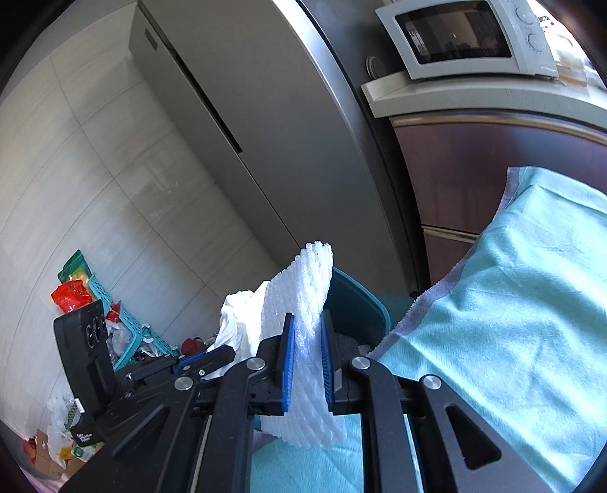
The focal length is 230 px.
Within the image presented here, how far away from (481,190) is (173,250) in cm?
129.2

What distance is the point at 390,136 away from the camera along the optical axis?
0.508 meters

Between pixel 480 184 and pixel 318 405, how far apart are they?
544 mm

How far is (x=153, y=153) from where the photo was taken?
0.892 m

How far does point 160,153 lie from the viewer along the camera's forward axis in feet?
3.005

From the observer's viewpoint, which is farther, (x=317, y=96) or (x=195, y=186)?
(x=195, y=186)

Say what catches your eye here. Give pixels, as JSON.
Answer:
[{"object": "cloth-covered table", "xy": [512, 303]}]

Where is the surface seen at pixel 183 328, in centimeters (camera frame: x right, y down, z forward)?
(-70.7, 38.7, 118.1)

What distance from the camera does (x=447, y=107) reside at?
0.324 meters

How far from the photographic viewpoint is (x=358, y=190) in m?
0.592

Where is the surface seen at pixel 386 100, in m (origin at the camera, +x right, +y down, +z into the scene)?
(0.183, -0.364, 0.408)

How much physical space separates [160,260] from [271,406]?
4.027 feet

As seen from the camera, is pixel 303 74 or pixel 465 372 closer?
pixel 465 372

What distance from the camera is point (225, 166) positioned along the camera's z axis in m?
0.961

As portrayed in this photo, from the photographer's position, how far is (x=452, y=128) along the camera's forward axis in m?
0.353

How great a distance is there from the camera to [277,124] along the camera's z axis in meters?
0.584

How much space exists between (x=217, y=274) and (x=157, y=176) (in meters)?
0.644

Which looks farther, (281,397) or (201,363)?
(201,363)
